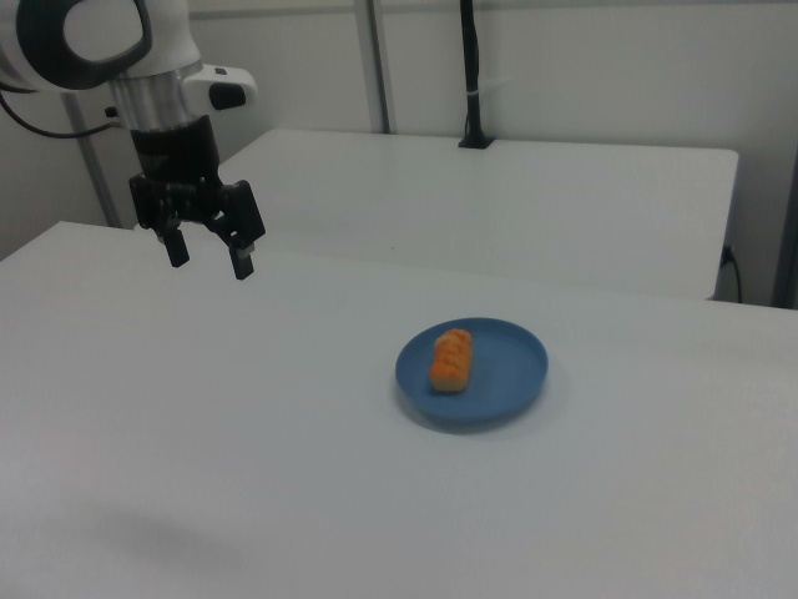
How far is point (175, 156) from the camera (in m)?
0.710
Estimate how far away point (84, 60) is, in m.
0.588
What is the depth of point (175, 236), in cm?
81.7
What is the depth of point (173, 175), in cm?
71.8
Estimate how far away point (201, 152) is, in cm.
72.3
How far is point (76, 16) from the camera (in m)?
0.576
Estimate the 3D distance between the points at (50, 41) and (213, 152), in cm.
19.4
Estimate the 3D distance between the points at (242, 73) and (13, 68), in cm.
20.4
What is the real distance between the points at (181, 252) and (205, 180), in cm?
12.5
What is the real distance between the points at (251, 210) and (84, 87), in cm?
19.1
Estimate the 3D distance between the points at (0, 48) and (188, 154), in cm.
18.0
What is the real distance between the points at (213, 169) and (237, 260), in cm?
9.4
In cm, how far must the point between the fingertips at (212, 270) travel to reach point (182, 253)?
4.5
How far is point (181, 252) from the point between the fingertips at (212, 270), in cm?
4.5
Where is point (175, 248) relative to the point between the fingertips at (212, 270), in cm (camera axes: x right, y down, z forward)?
-4.2, -2.3, 0.7
